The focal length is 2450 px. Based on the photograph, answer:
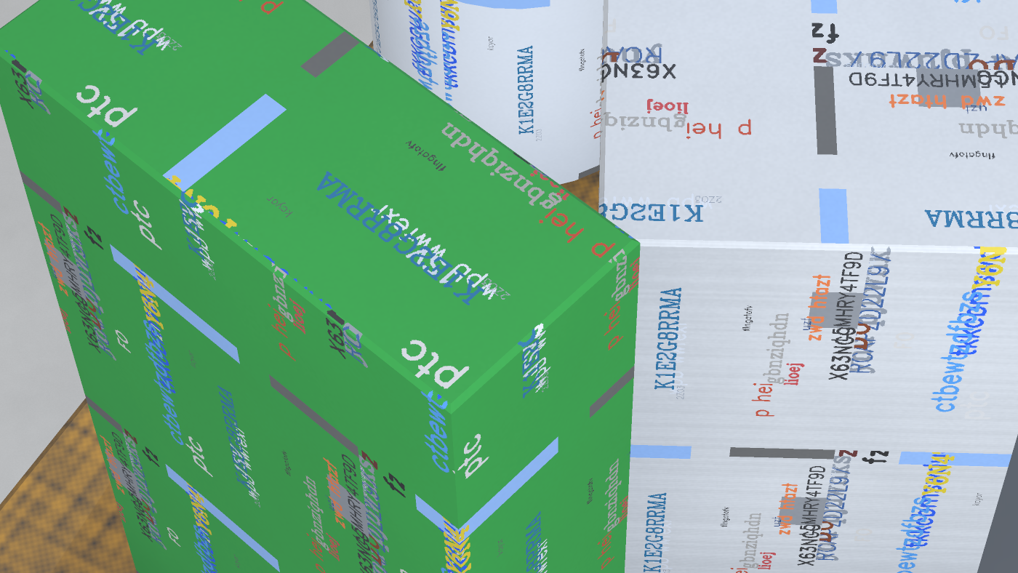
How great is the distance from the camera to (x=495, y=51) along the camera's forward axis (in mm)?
505

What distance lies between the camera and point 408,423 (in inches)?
13.00

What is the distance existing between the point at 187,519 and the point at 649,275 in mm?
101

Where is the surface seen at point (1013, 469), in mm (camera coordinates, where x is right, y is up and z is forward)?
(104, -38, 506)

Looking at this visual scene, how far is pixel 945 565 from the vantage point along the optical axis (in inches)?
18.27

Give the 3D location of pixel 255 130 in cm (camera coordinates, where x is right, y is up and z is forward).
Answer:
(-3.6, 2.2, 34.4)

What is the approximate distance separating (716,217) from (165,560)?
14.0 centimetres

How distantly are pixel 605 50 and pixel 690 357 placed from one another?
5.3 centimetres

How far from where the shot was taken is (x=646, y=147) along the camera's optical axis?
1.293 feet

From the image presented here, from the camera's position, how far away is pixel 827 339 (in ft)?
1.323

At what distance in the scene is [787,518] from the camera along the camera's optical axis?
0.452 metres

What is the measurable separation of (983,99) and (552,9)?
121 millimetres

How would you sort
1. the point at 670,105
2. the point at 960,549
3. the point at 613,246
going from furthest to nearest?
the point at 960,549 > the point at 670,105 > the point at 613,246

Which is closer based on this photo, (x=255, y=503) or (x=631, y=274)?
(x=631, y=274)

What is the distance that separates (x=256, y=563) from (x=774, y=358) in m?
0.096

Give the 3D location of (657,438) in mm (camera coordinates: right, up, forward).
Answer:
(26, -27, 431)

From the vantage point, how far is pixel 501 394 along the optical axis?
1.070 feet

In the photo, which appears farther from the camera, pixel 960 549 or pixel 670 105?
pixel 960 549

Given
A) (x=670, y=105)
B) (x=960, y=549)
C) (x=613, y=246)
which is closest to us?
(x=613, y=246)

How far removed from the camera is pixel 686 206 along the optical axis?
38.7 cm

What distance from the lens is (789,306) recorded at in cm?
39.6

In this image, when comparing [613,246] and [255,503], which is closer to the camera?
[613,246]

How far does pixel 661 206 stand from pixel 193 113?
0.266 ft
